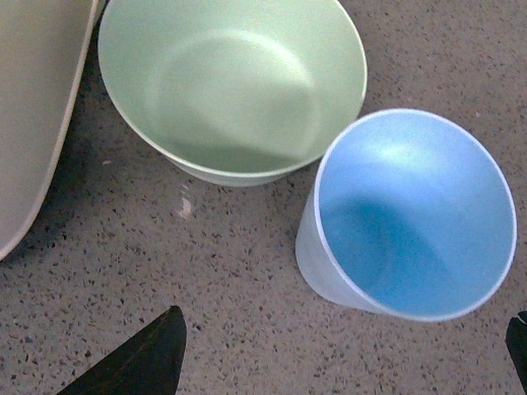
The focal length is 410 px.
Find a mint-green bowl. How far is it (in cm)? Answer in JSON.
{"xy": [241, 82], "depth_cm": 22.4}
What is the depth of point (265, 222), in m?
0.21
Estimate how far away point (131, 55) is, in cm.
18.2
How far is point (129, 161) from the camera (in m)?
0.20
